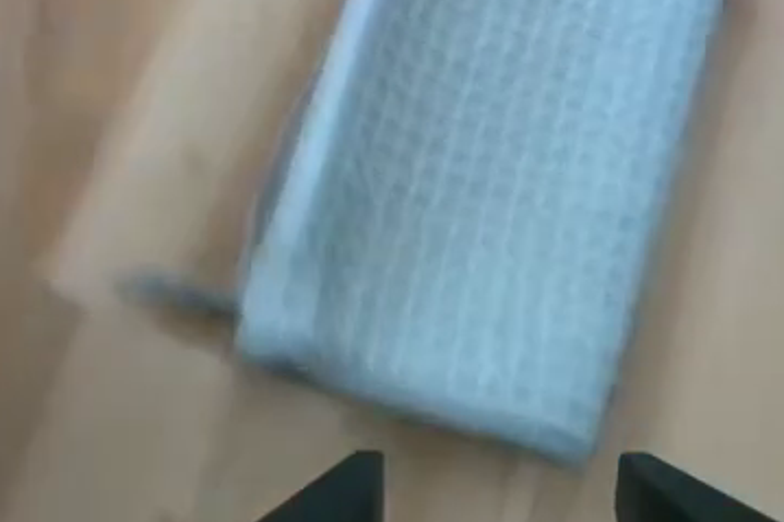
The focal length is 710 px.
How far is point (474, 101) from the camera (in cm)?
20.2
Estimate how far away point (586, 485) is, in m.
0.203
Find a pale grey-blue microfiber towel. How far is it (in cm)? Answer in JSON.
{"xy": [466, 204], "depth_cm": 19.9}
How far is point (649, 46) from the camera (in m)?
0.221
